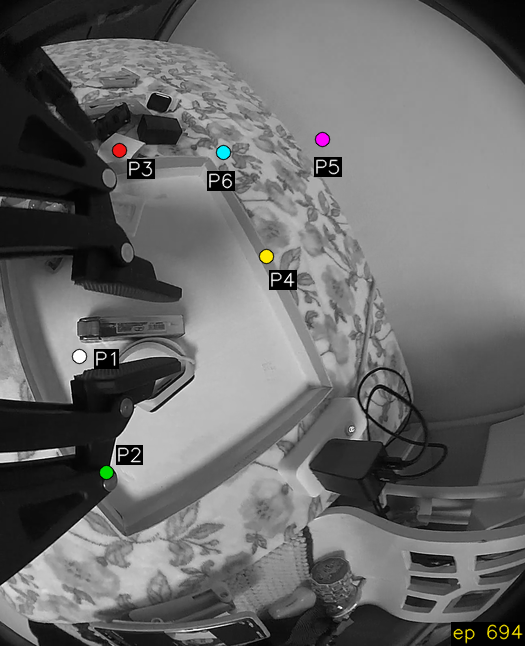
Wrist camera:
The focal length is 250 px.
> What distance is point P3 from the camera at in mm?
184 mm
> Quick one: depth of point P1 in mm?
148 mm
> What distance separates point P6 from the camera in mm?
299 mm
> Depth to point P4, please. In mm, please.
245 mm
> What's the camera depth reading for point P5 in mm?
408 mm
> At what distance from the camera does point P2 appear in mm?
59 mm
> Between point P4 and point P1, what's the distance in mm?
193 mm
